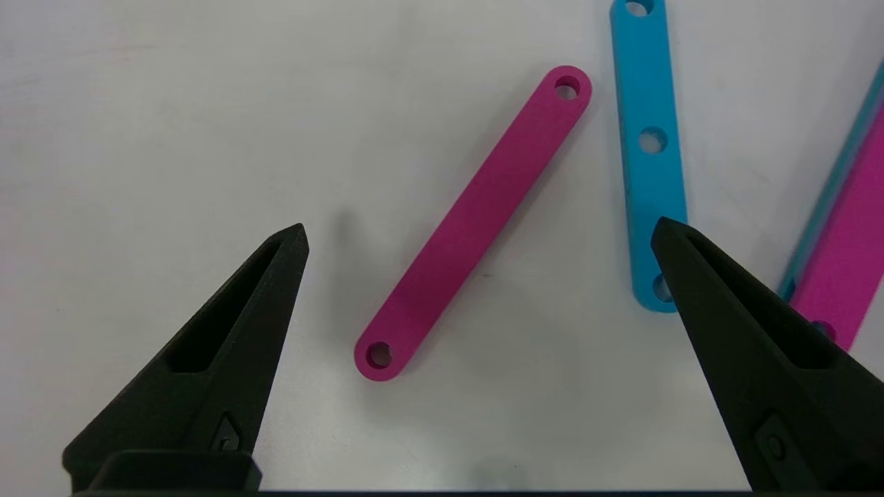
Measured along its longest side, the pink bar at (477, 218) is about 12.8 cm.
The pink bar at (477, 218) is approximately 1.7 cm in width.
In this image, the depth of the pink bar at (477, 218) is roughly 15.1 cm.
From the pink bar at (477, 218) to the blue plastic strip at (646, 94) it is 7.4 cm.
